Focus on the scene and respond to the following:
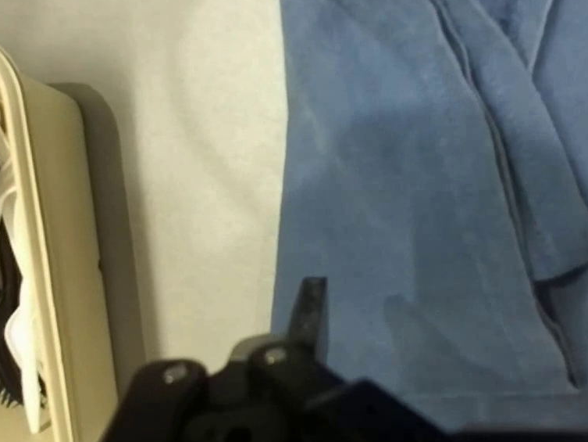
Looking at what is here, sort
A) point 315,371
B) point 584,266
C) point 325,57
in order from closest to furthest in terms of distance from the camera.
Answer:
point 315,371 < point 584,266 < point 325,57

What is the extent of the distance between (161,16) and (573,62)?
18.5 cm

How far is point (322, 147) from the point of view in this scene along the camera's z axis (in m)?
0.224

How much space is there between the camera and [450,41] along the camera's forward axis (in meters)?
0.183

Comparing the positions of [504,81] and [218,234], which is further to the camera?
[218,234]

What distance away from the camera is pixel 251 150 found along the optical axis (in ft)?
0.834

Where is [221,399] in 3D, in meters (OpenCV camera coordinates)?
(-0.014, 0.034, 0.114)

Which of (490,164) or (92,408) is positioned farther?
(92,408)

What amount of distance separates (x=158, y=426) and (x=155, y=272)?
0.218 metres

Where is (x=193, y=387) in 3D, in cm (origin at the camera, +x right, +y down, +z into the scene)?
(-1.8, 3.0, 10.8)

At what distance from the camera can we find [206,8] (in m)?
0.254

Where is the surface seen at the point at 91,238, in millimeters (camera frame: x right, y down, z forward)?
(-106, 10, 322)

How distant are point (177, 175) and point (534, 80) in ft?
0.573

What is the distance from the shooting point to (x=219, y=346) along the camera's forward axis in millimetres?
291

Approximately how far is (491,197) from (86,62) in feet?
0.741

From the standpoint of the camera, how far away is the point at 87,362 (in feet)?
1.047

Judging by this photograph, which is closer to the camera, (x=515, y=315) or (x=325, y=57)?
(x=515, y=315)

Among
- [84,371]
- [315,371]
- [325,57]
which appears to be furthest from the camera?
[84,371]

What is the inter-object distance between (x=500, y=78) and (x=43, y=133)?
0.693 feet

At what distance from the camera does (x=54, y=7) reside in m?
0.317

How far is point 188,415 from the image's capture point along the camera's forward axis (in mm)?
102

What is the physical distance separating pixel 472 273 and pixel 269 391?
0.106 meters

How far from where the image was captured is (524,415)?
0.619ft
